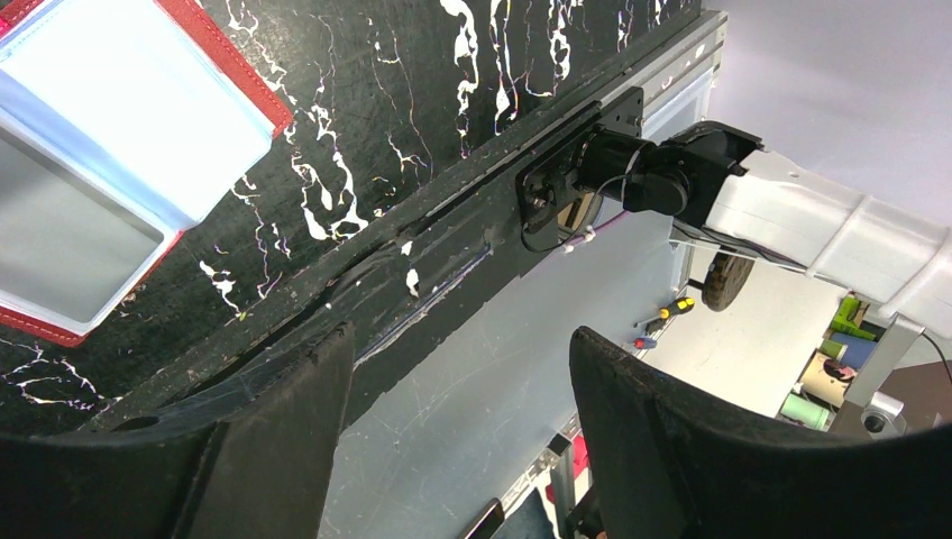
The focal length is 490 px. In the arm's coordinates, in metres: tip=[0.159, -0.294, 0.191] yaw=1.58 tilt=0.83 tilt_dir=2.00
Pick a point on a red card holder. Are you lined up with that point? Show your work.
Red card holder: at (200, 30)
Spot straight below the gripper: (231, 182)
Gap right in the picture ≈ 0.007 m, ignoring height (the point only appears left of the landing spot because of the viewpoint)
Gap up in the picture ≈ 0.070 m
Picture right, in the arm's axes = (cos(yaw), sin(yaw)) = (cos(1.58), sin(1.58)) = (-0.009, 1.000)
Picture up, in the arm's axes = (-sin(yaw), cos(yaw)) = (-1.000, -0.009)
Move = gap right * picture right + gap up * picture up = 0.007 * (-0.009, 1.000) + 0.070 * (-1.000, -0.009) = (-0.070, 0.006) m
New position = tip + move = (0.159, -0.294) + (-0.070, 0.006) = (0.089, -0.288) m
Distance to move = sqrt((-0.070)^2 + 0.006^2) = 0.070 m
Lined up (within 0.02 m)? 0.070 >= 0.02, so no
